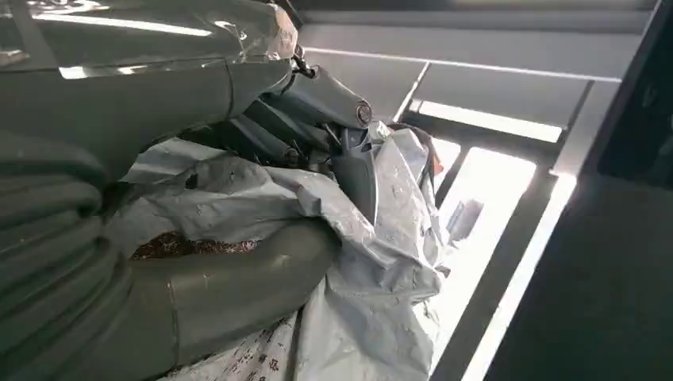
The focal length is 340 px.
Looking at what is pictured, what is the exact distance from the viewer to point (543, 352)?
13.8 cm

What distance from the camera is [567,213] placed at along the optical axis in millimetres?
153

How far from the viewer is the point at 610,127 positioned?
15.6cm
